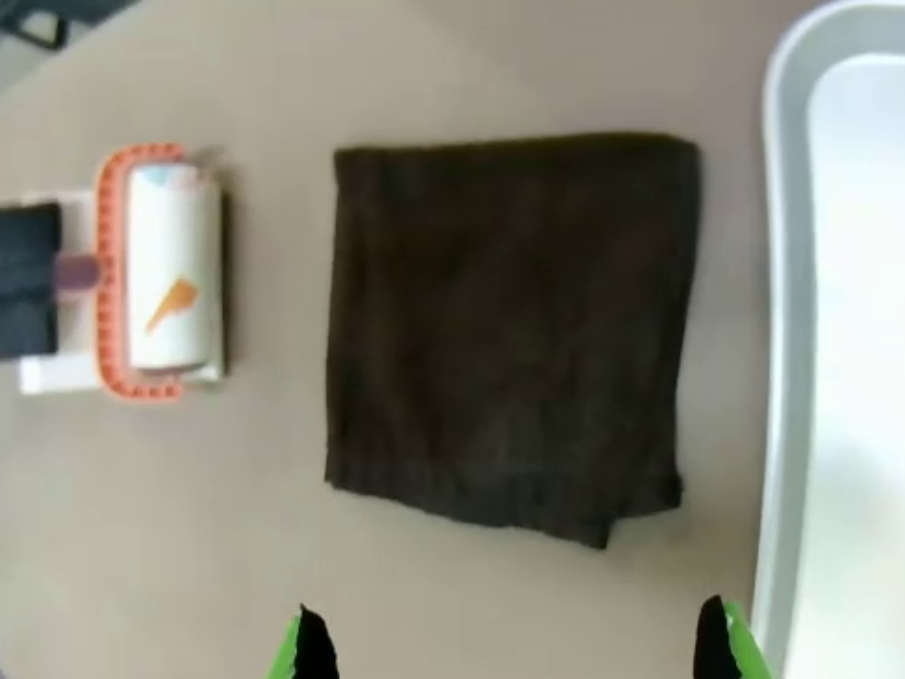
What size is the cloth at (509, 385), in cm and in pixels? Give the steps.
Real size ~ 16.8 cm
Edge pixels: (504, 526), (519, 140)
Apparent size = sqrt((519 - 504)**2 + (526 - 140)**2) = 386 px
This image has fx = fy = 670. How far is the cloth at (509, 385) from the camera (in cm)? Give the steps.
Distance = focal length * real size / apparent size = 670 * 16.8 / 386 = 29.2 cm
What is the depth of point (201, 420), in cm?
37.7
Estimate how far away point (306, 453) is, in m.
0.34
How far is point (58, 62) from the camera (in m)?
0.42
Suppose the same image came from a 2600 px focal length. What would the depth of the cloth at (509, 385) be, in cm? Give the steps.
Distance = focal length * real size / apparent size = 2600 * 16.8 / 386 = 113.2 cm
